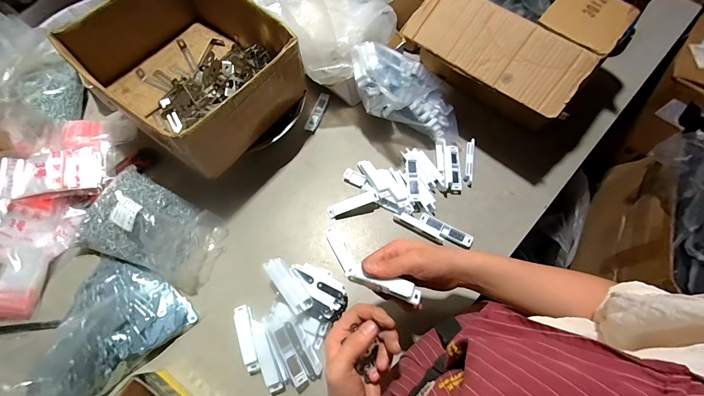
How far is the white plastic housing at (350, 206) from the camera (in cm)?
57.9
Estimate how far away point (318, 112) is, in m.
0.67
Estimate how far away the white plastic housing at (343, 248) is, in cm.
55.7
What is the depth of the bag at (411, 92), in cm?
60.7
